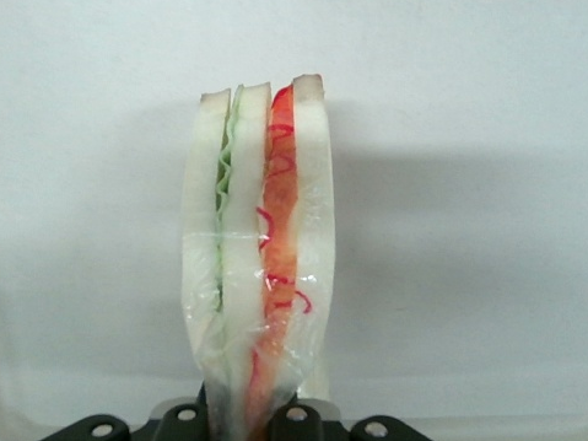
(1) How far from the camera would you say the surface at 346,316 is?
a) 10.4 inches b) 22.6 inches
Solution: a
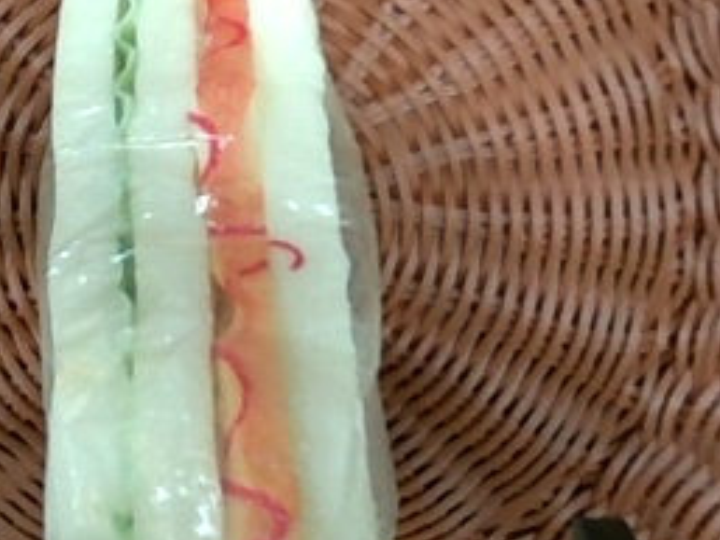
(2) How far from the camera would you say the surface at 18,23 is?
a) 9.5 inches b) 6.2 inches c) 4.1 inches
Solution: a
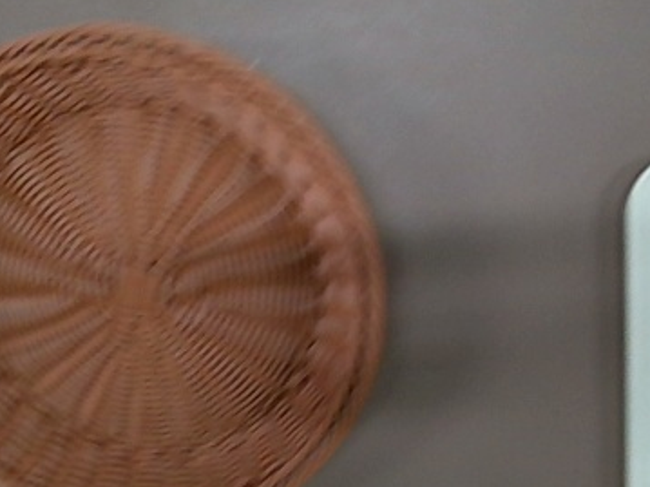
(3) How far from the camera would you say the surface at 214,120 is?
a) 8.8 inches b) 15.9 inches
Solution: b
